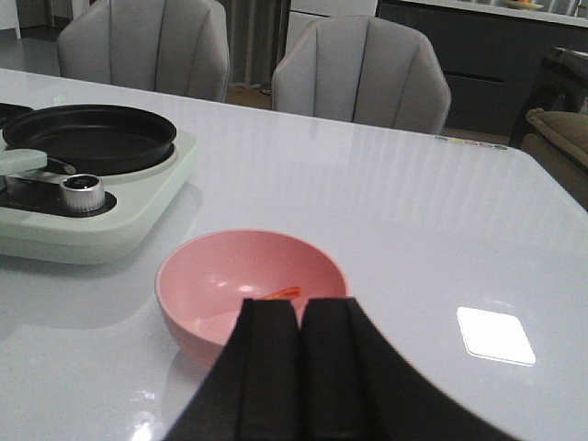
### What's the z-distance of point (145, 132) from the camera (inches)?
21.0

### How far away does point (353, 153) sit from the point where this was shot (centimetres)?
73.3

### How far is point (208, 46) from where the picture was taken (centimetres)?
123.5

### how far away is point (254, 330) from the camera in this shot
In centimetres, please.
9.8

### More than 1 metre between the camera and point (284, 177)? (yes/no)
No.

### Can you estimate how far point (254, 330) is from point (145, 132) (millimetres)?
480

